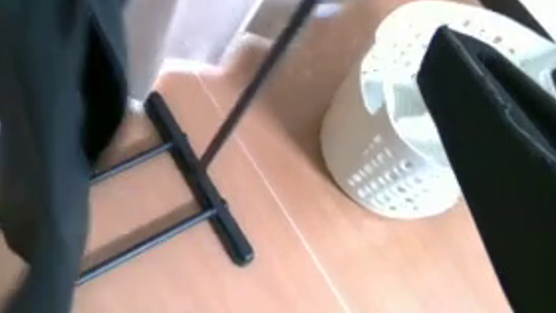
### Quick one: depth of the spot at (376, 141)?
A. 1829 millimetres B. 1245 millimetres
B.

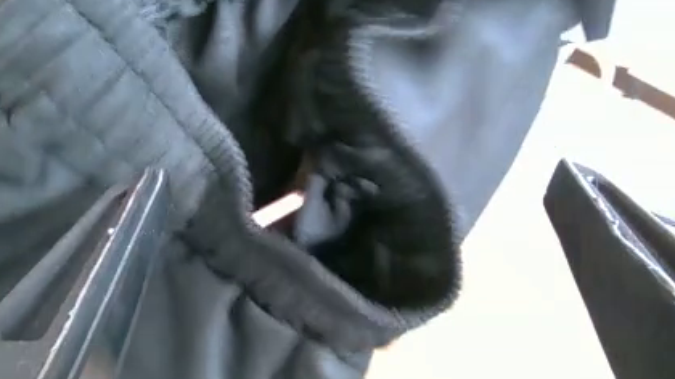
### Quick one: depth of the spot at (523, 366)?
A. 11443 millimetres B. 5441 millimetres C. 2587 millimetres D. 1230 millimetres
D.

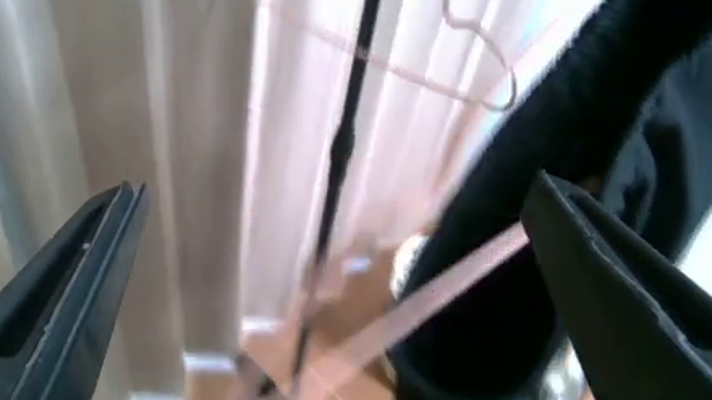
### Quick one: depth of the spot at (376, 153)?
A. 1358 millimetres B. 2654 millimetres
A.

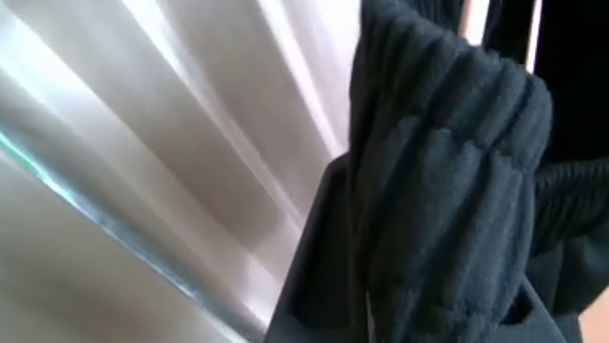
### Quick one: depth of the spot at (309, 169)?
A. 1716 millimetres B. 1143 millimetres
B.

